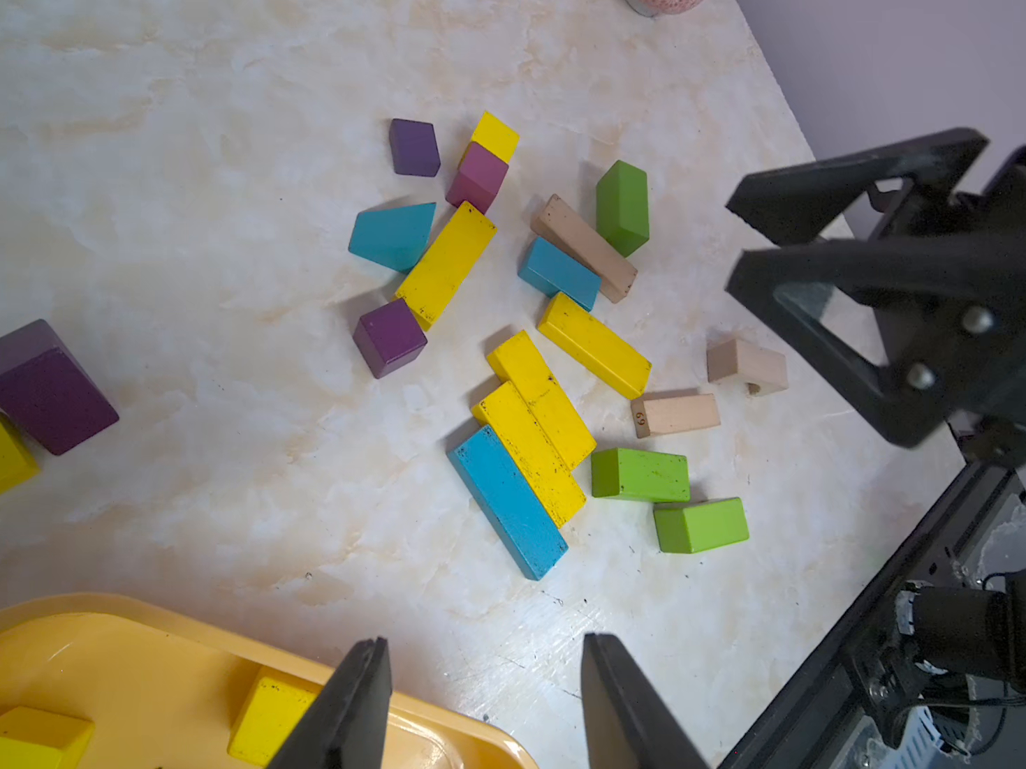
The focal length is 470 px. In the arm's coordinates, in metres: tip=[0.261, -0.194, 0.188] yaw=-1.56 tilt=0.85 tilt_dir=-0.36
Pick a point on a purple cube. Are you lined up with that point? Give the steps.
Purple cube: at (390, 338)
Spot straight below the gripper: (355, 601)
Error right in the picture: about 0.003 m
Error up in the picture: about 0.131 m
Picture right, in the arm's axes = (cos(yaw), sin(yaw)) = (cos(-1.56), sin(-1.56)) = (0.011, -1.000)
Picture up, in the arm's axes = (-sin(yaw), cos(yaw)) = (1.000, 0.011)
Move = error right * picture right + error up * picture up = 0.003 * (0.011, -1.000) + 0.131 * (1.000, 0.011) = (0.131, -0.002) m
Target = tip + move = (0.261, -0.194) + (0.131, -0.002) = (0.392, -0.196) m
Length of the move = sqrt(0.131^2 + (-0.002)^2) = 0.131 m
Lined up (within 0.02 m)? 0.131 >= 0.02, so no
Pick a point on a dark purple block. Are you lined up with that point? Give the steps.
Dark purple block: at (413, 144)
Spot straight below the gripper: (355, 601)
Error right in the picture: about 0.013 m
Error up in the picture: about 0.272 m
Picture right, in the arm's axes = (cos(yaw), sin(yaw)) = (cos(-1.56), sin(-1.56)) = (0.011, -1.000)
Picture up, in the arm's axes = (-sin(yaw), cos(yaw)) = (1.000, 0.011)
Move = error right * picture right + error up * picture up = 0.013 * (0.011, -1.000) + 0.272 * (1.000, 0.011) = (0.272, -0.010) m
Target = tip + move = (0.261, -0.194) + (0.272, -0.010) = (0.533, -0.204) m
Length of the move = sqrt(0.272^2 + (-0.010)^2) = 0.272 m
Lined up (within 0.02 m)? 0.272 >= 0.02, so no
